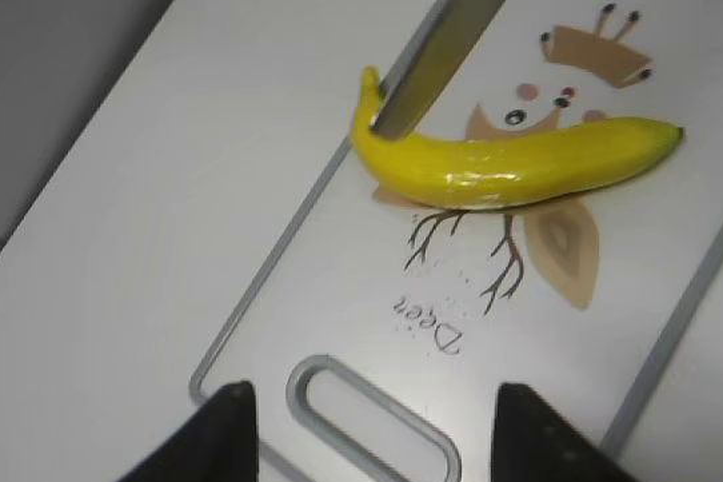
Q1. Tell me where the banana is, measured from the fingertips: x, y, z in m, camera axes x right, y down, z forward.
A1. (0.053, -0.076, 0.225)

